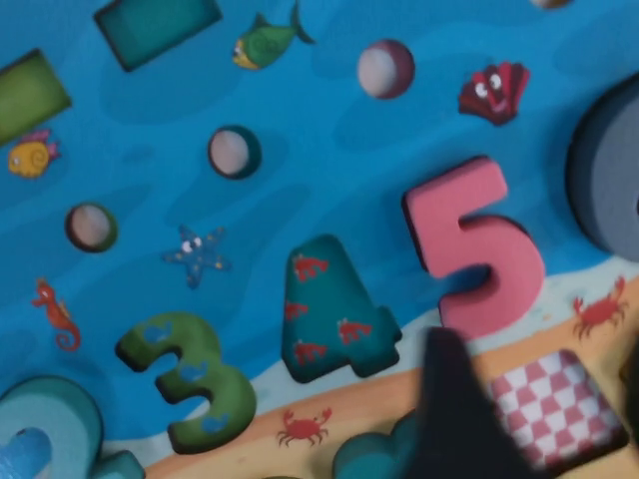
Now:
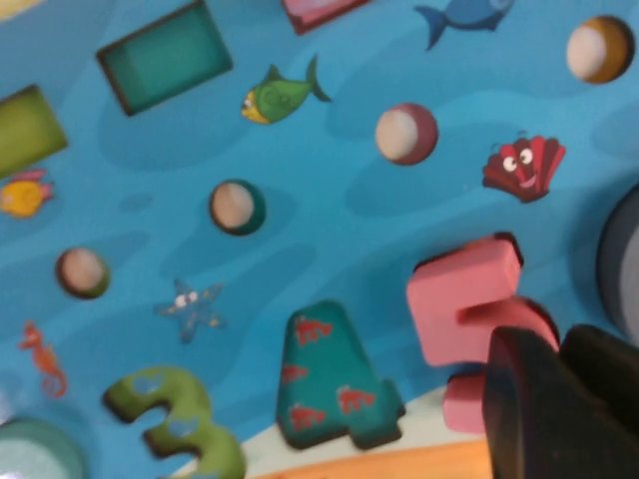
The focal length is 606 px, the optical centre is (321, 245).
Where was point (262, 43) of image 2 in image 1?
out of view
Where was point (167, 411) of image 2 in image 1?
[178, 357]
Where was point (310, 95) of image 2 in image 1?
[295, 38]
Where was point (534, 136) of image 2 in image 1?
[501, 62]
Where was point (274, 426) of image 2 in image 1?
[279, 362]
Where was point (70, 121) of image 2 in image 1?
[72, 81]
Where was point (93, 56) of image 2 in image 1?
[91, 18]
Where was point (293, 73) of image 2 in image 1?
[277, 18]
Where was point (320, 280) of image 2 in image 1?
[316, 216]
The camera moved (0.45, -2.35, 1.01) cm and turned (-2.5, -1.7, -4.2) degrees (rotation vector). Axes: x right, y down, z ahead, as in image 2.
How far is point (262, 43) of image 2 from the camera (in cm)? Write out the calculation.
Same point in image 1: out of view, so can't triangulate
Depth by eye: about 13.9 cm
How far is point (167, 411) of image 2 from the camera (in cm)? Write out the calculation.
Same point in image 1: (178, 357)
Lens distortion: small
Corrected for the turn = (178, 357) rotated by (2.5, 1.7, 4.2) degrees = (191, 319)
Parallax in y = 319 - 411 = -92 px
Pixels from centre = 319 - 245 = 74 px
Depth = (focal length * move down - pixels from centre * move ahead) / parallax = (606 * (-2.35) - 74 * 1.01) / (-92) = (-1424.1 - 74.74) / (-92) = -1498.84 / (-92) = 16.3 cm
